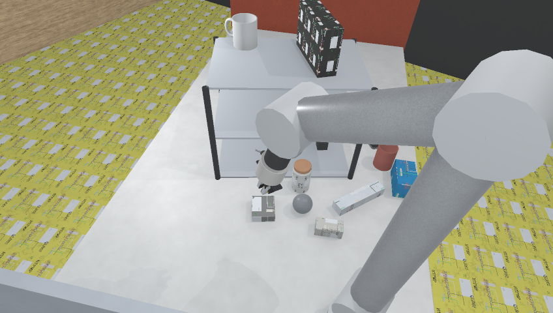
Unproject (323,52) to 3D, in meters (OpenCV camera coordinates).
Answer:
(0.131, -0.293, 0.949)

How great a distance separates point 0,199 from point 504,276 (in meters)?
3.074

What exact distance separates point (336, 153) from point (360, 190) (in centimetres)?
21.8

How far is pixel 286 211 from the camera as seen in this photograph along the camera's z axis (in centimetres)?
112.9

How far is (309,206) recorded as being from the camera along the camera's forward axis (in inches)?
42.80

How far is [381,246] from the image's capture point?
58.9 centimetres

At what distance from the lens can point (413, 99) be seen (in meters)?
0.413

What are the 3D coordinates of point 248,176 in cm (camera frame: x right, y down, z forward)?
(-10.3, 7.2, 122.6)

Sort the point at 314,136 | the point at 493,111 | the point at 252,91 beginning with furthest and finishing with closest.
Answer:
1. the point at 252,91
2. the point at 314,136
3. the point at 493,111

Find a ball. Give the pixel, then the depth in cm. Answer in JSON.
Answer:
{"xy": [302, 203], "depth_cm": 108.0}

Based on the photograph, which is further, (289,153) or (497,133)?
(289,153)

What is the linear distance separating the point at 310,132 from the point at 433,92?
20.9cm

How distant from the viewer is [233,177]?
1.225 metres

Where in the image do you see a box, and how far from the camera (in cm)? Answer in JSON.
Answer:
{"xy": [402, 177], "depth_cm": 115.9}

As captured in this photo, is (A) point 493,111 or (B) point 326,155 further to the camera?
(B) point 326,155

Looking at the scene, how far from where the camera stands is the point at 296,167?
111.3 cm

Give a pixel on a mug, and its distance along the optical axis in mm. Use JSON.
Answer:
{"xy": [384, 158], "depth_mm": 1231}

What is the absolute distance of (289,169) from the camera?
1.257 m

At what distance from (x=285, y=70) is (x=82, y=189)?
1.837m

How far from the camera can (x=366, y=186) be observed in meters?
1.172
